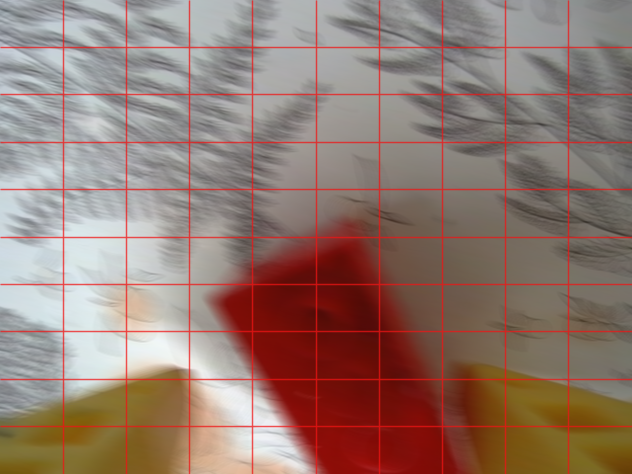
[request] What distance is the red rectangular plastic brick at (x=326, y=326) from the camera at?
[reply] approx. 77 mm
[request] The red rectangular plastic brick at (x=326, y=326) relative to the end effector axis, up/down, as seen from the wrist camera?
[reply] up by 23 mm
